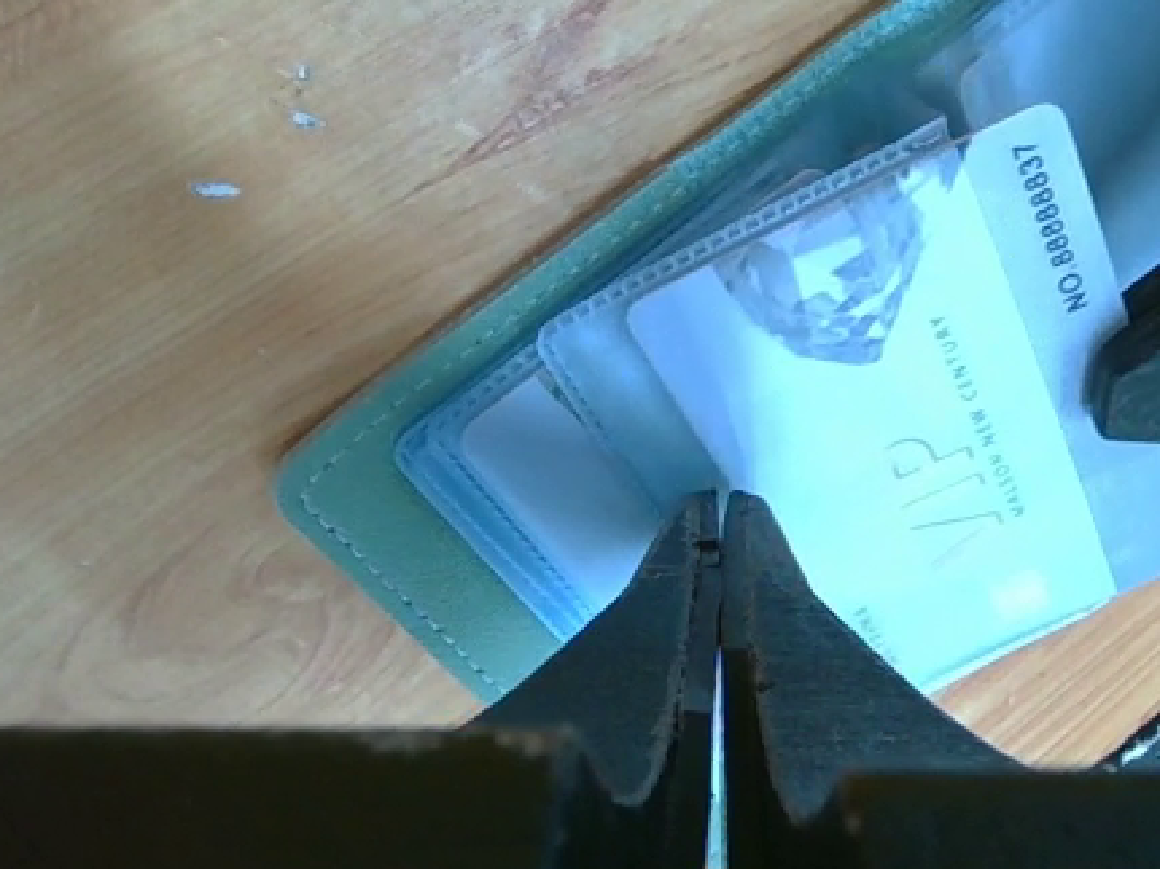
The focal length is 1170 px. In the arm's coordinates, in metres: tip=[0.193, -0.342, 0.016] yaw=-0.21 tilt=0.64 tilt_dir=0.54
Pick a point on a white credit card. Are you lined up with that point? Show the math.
White credit card: pixel (838, 345)
Where the gripper would land if it went straight down: (680, 474)
Error right in the picture ≈ 0.013 m
Error up in the picture ≈ 0.023 m
Picture right, in the arm's axes = (cos(yaw), sin(yaw)) = (cos(-0.21), sin(-0.21)) = (0.978, -0.208)
Picture up, in the arm's axes = (-sin(yaw), cos(yaw)) = (0.208, 0.978)
Move = error right × picture right + error up × picture up = 0.013 × (0.978, -0.208) + 0.023 × (0.208, 0.978) = (0.017, 0.020) m
Target = tip + move = (0.193, -0.342) + (0.017, 0.020) = (0.210, -0.322) m
Length of the move = √(0.017² + 0.020²) = 0.026 m
Lined up (within 0.02 m)? 0.026 ≥ 0.02, so no
